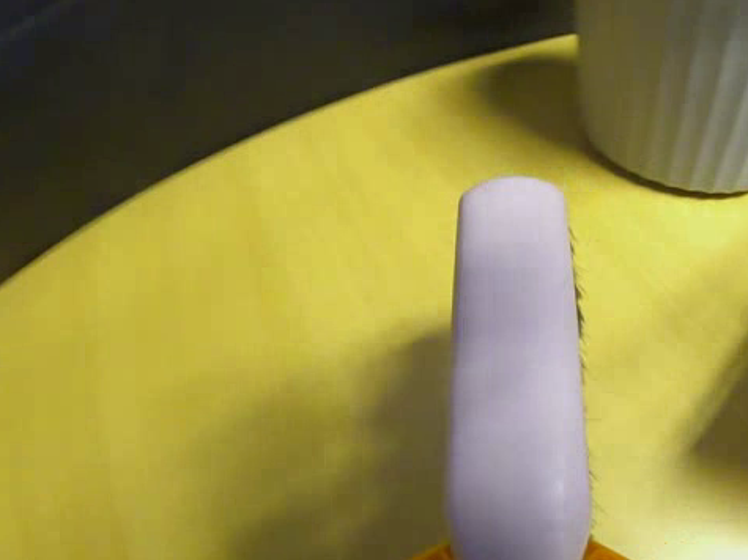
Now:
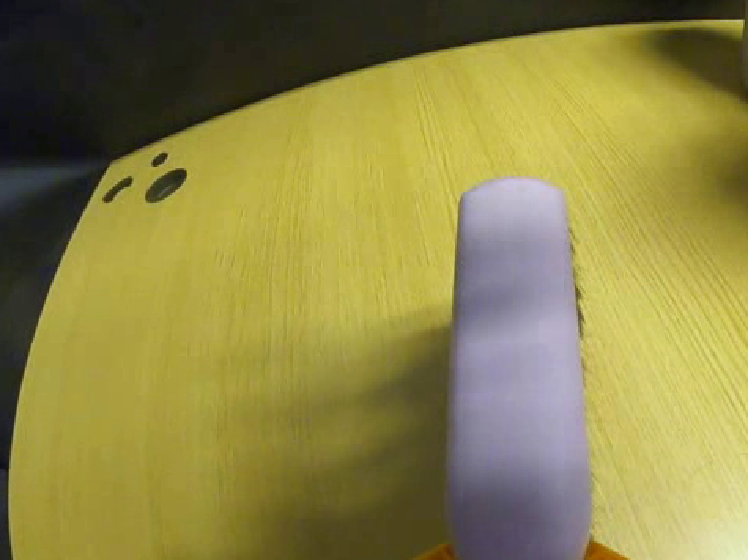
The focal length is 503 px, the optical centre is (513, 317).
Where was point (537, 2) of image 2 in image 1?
[316, 63]
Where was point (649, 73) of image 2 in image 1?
[463, 131]
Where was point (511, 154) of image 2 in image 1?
[293, 303]
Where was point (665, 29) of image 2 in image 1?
[485, 58]
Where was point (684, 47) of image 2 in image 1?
[508, 82]
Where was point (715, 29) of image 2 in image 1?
[548, 45]
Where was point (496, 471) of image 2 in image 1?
moved
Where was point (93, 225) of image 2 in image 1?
out of view
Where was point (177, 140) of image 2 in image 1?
out of view
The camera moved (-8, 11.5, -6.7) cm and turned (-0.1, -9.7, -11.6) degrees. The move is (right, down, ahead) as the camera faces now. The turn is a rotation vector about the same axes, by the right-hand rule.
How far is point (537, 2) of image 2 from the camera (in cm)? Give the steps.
In image 1: (316, 63)
Lens distortion: too large to triangulate
Depth by eye ≈ 44.5 cm
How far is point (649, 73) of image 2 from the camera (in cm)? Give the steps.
In image 1: (463, 131)
Lens distortion: too large to triangulate
Depth by eye ≈ 44.9 cm
